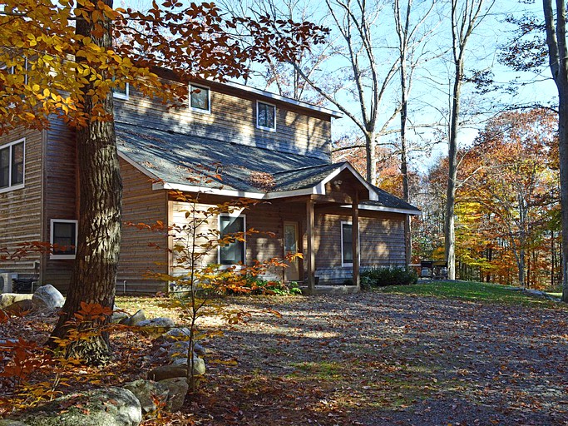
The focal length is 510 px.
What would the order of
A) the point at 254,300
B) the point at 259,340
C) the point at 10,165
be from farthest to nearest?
the point at 10,165
the point at 254,300
the point at 259,340

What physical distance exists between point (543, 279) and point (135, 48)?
3630cm

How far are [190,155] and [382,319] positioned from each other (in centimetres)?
836

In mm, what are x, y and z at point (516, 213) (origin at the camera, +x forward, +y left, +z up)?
(32344, -14609, -26)

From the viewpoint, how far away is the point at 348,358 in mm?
7289

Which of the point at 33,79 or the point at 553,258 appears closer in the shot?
the point at 33,79

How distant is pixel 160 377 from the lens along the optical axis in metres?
5.46

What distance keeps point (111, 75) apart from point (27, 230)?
1200 centimetres

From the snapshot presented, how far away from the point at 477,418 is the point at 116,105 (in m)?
14.5

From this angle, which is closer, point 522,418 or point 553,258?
point 522,418

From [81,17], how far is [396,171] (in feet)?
108

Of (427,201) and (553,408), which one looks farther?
(427,201)

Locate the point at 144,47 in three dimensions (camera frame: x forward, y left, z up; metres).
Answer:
(7.11, 1.93, 2.30)

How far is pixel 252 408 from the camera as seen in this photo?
5191 mm

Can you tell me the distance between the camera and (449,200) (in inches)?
1059

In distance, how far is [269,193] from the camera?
15.4 metres

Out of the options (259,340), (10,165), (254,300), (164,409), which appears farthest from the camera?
(10,165)

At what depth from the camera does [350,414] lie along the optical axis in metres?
5.13

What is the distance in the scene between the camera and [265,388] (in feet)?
19.0

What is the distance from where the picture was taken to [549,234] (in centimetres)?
3406

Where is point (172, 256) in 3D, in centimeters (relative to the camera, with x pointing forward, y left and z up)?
(1348, 293, -115)

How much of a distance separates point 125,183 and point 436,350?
33.9 ft

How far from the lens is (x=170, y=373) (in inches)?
215
